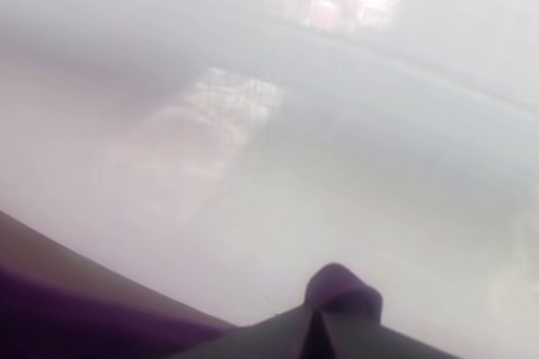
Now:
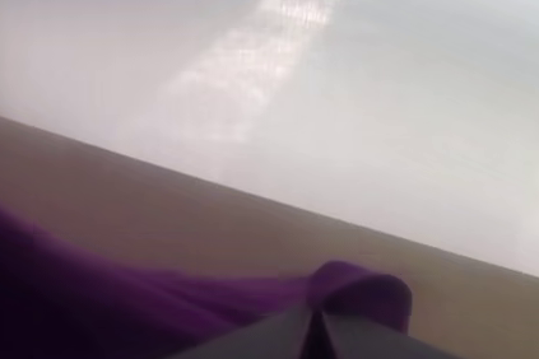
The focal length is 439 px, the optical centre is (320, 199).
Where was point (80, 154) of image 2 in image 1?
[32, 247]
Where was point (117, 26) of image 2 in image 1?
[76, 114]
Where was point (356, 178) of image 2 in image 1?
[291, 283]
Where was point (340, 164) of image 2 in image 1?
[277, 270]
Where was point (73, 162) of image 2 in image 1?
[25, 254]
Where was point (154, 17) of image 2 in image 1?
[108, 111]
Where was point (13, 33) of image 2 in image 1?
out of view
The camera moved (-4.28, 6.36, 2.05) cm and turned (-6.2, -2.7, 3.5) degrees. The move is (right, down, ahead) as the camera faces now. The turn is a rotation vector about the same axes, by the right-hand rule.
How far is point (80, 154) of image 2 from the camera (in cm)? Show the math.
Same point in image 1: (32, 247)
Lens distortion: too large to triangulate
Depth ≈ 35.5 cm
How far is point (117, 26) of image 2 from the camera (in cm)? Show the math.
Same point in image 1: (76, 114)
Lens distortion: too large to triangulate
Depth ≈ 42.7 cm
